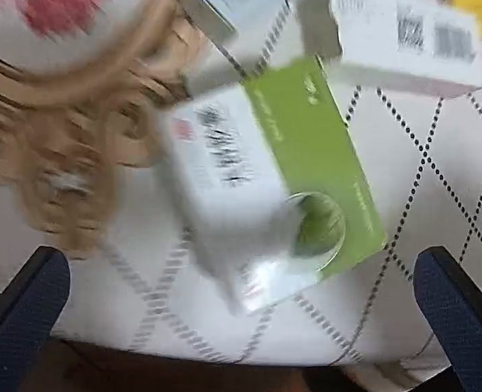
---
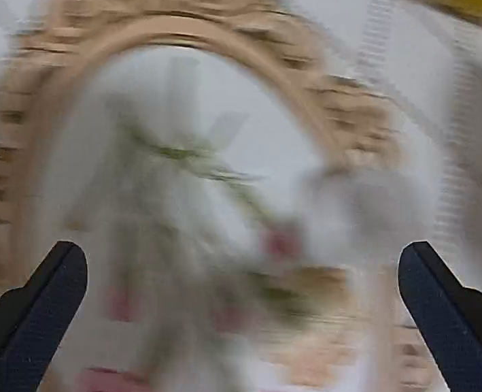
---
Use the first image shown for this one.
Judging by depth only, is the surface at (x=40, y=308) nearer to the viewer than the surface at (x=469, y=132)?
yep
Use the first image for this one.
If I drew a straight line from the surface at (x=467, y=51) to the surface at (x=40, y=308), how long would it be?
22.1 centimetres
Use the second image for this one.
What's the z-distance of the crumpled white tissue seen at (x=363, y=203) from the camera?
18.1 centimetres
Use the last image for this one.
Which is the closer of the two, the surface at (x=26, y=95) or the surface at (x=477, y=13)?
the surface at (x=26, y=95)
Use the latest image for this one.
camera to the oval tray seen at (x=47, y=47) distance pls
18.1 centimetres
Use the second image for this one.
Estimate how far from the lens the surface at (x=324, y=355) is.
16.7 centimetres
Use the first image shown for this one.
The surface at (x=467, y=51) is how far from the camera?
19.0 centimetres
